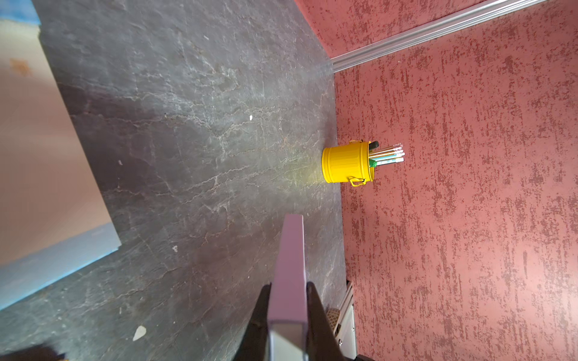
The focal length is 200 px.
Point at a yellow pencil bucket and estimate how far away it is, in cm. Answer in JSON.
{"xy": [346, 159], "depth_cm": 50.1}
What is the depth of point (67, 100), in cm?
12.8
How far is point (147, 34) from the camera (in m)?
0.172
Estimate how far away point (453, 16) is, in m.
0.559
